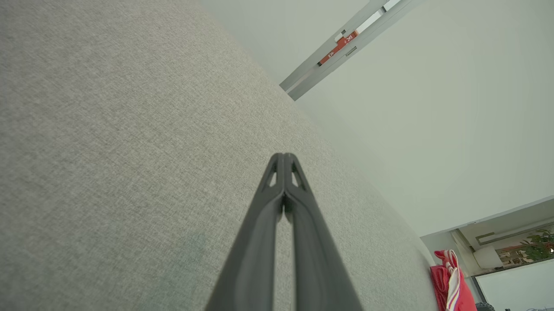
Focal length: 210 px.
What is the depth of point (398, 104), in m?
0.67
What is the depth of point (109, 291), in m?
0.11
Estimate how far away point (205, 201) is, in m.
0.17
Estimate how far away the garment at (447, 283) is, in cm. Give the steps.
True size ~ 6.2 cm
Opposite edges: (434, 288), (463, 278)
Size in pixels = sqrt((463 - 434)**2 + (288 - 278)**2) = 31 px
Depth = focal length * true size / size in pixels = 210 * 6.2 / 31 = 42.0 cm
